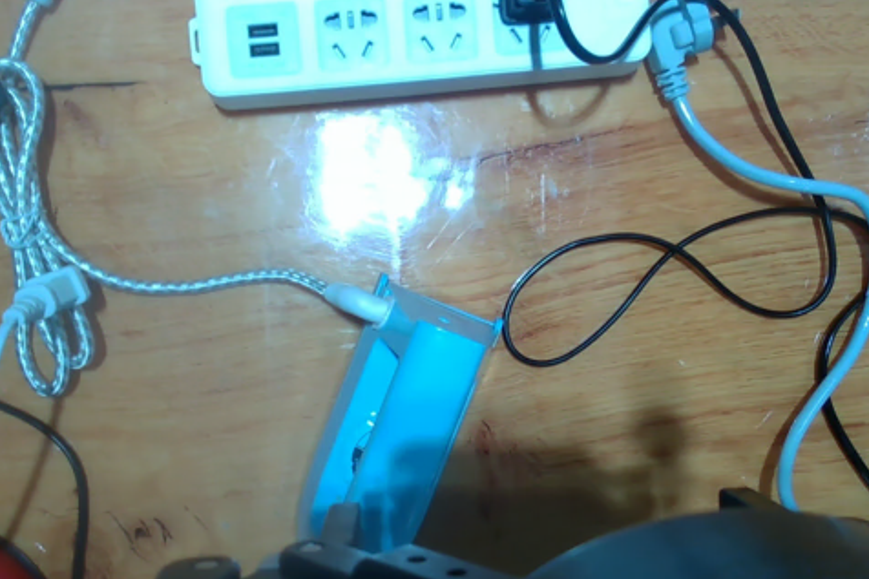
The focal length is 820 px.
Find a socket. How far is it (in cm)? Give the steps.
Location: (349, 17)
Opposite edges: (317, 36), (388, 31)
Apparent size = √((388 − 317)² + (36 − 31)²) = 71 px
Real size ≈ 3.4 cm
Distance from the camera = focal length × real size ÷ apparent size = 820 × 3.4 ÷ 71 = 39.3 cm
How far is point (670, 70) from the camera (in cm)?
40.4
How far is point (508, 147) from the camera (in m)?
0.42
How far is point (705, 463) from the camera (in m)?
0.43
